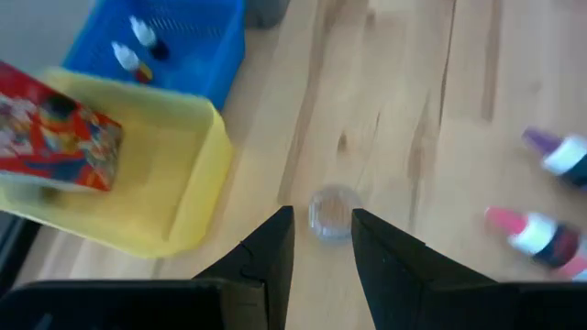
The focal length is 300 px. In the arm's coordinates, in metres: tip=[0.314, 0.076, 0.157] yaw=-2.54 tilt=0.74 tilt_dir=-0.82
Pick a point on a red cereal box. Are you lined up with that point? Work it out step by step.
Red cereal box: pixel (60, 137)
Going straight down, the gripper lands at: (334, 257)
Gap right in the image ≈ -0.215 m
Gap up in the image ≈ 0.089 m
Image right, in the arm's axes = (cos(yaw), sin(yaw)) = (cos(-2.54), sin(-2.54)) = (-0.824, -0.566)
Image up, in the arm's axes = (-sin(yaw), cos(yaw)) = (0.566, -0.824)
Move = gap right × image right + gap up × image up = -0.215 × (-0.824, -0.566) + 0.089 × (0.566, -0.824) = (0.228, 0.048) m
Goal = tip + move = (0.314, 0.076) + (0.228, 0.048) = (0.542, 0.124) m
Length of the move = √(0.228² + 0.048²) = 0.233 m
Lined up (within 0.02 m)? 0.233 ≥ 0.02, so no
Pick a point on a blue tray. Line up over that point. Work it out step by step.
Blue tray: pixel (198, 26)
Going straight down, the gripper lands at: (334, 257)
Gap right in the image ≈ -0.133 m
Gap up in the image ≈ 0.238 m
Image right, in the arm's axes = (cos(yaw), sin(yaw)) = (cos(-2.54), sin(-2.54)) = (-0.824, -0.566)
Image up, in the arm's axes = (-sin(yaw), cos(yaw)) = (0.566, -0.824)
Move = gap right × image right + gap up × image up = -0.133 × (-0.824, -0.566) + 0.238 × (0.566, -0.824) = (0.244, -0.121) m
Goal = tip + move = (0.314, 0.076) + (0.244, -0.121) = (0.558, -0.045) m
Length of the move = √(0.244² + (-0.121)²) = 0.272 m
Lined up already (within 0.02 m)? 0.272 ≥ 0.02, so no
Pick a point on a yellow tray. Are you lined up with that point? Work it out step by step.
Yellow tray: pixel (148, 218)
Going straight down, the gripper lands at: (334, 257)
Gap right in the image ≈ -0.175 m
Gap up in the image ≈ 0.037 m
Image right, in the arm's axes = (cos(yaw), sin(yaw)) = (cos(-2.54), sin(-2.54)) = (-0.824, -0.566)
Image up, in the arm's axes = (-sin(yaw), cos(yaw)) = (0.566, -0.824)
Move = gap right × image right + gap up × image up = -0.175 × (-0.824, -0.566) + 0.037 × (0.566, -0.824) = (0.165, 0.069) m
Goal = tip + move = (0.314, 0.076) + (0.165, 0.069) = (0.479, 0.145) m
Length of the move = √(0.165² + 0.069²) = 0.179 m
Lined up (within 0.02 m)? 0.179 ≥ 0.02, so no
